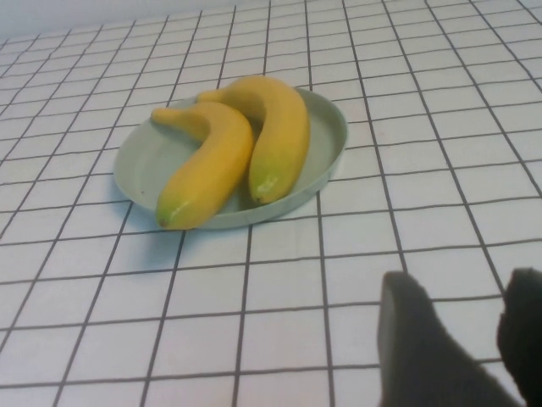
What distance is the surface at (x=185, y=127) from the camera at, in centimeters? ~45.8cm
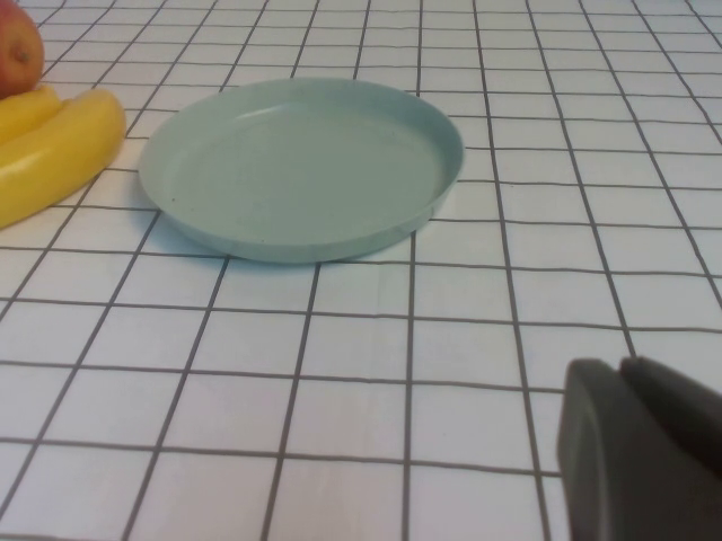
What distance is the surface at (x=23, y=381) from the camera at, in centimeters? ~30.3cm
